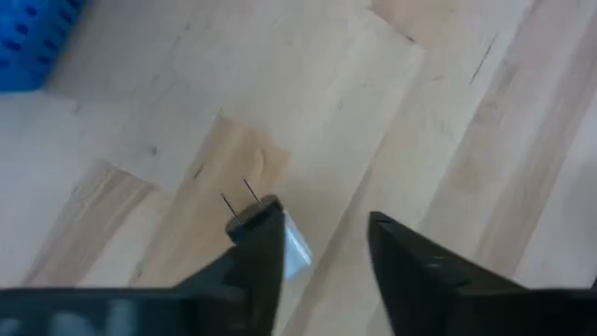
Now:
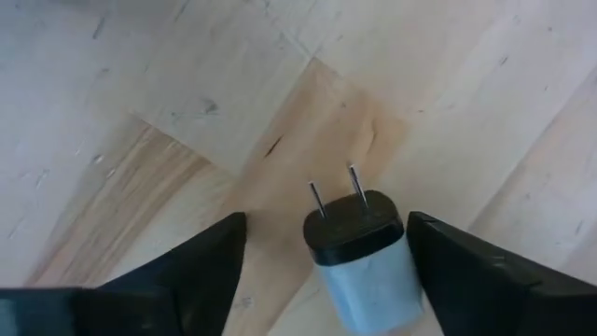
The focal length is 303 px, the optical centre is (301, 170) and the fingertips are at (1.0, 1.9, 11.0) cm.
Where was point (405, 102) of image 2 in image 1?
[283, 136]
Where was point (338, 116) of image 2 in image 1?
[239, 149]
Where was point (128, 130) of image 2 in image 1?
[97, 170]
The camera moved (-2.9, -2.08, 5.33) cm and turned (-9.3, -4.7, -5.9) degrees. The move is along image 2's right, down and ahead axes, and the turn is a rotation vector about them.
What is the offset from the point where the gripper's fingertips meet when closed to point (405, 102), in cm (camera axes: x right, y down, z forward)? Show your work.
Match in image 1: (283, 136)
Lens distortion: small
With the camera's turn undone = (283, 136) rotated by (9.3, 4.7, 5.9) degrees = (314, 84)
Shift in x = 314 - 405 = -91 px
Pixels from centre = 314 - 301 = 13 px
Depth = (focal length * move right - pixels from centre * move ahead) / shift = (303 * (-2.9) - 13 * 5.33) / (-91) = (-878.7 - 69.29) / (-91) = -947.99 / (-91) = 10.4 cm
Right of the camera = (x - centre x) * depth / focal length = (405 - 301) * 10.4 / 303 = 3.6 cm
Down from the camera = (y - centre y) * depth / focal length = (102 - 170) * 10.4 / 303 = -2.3 cm
From the fingertips = (right, down, depth) - fingertips = (3.6, -2.3, 10.4) - (1.0, 1.9, 11.0) = (2.6, -4.2, -0.6) cm
Between the fingers? no
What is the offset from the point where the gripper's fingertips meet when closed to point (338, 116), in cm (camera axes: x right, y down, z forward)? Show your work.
Match in image 1: (239, 149)
Lens distortion: small
With the camera's turn undone = (239, 149) rotated by (9.3, 4.7, 5.9) degrees = (268, 94)
Shift in x = 268 - 338 = -70 px
Pixels from centre = 268 - 301 = -33 px
Depth = (focal length * move right - pixels from centre * move ahead) / shift = (303 * (-2.9) - (-33) * 5.33) / (-70) = (-878.7 - (-175.89)) / (-70) = -702.81 / (-70) = 10.0 cm
Right of the camera = (x - centre x) * depth / focal length = (338 - 301) * 10.0 / 303 = 1.2 cm
Down from the camera = (y - centre y) * depth / focal length = (116 - 170) * 10.0 / 303 = -1.8 cm
From the fingertips = (right, down, depth) - fingertips = (1.2, -1.8, 10.0) - (1.0, 1.9, 11.0) = (0.2, -3.7, -1.0) cm
Between the fingers? no
